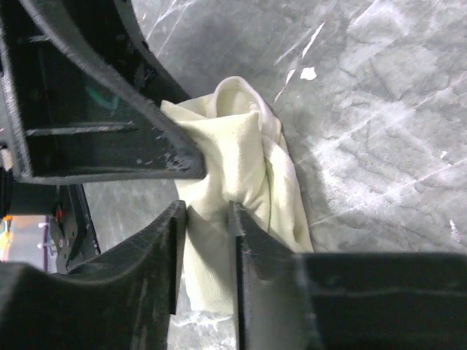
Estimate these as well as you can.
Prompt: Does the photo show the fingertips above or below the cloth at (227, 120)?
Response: Below.

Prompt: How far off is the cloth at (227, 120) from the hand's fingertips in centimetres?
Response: Approximately 4.1cm.

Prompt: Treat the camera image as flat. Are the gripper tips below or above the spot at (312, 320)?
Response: Above.

